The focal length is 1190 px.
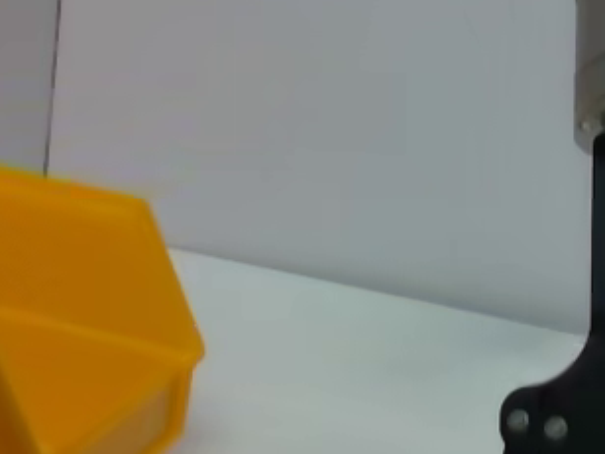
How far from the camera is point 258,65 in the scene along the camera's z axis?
81.2cm

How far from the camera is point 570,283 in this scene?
2.669 feet

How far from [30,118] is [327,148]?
0.660 ft

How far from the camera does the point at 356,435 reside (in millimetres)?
585

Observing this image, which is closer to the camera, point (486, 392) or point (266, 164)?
point (486, 392)

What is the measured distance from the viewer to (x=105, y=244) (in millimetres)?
492

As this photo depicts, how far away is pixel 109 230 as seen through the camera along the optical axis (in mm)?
491

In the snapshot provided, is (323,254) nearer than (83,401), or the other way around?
(83,401)

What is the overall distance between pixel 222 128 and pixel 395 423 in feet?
0.96

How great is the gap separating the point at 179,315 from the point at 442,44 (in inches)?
14.33

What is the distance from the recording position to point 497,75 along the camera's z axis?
31.05 inches

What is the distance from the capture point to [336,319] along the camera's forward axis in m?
0.75

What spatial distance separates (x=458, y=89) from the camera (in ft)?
2.61

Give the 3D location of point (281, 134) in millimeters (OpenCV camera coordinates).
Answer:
(-14, -63, 819)

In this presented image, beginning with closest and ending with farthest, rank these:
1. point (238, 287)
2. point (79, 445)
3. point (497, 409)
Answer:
point (79, 445) → point (497, 409) → point (238, 287)

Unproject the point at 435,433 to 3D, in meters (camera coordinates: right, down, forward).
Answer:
(0.067, 0.105, 0.602)

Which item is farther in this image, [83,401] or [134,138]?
[134,138]

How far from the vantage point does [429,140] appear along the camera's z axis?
80.5cm

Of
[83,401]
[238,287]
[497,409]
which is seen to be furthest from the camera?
[238,287]

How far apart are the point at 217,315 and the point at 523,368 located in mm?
188

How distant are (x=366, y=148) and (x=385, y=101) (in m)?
0.03

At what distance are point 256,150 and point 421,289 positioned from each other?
150 mm

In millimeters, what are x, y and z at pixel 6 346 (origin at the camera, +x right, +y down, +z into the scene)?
(-126, 51, 508)
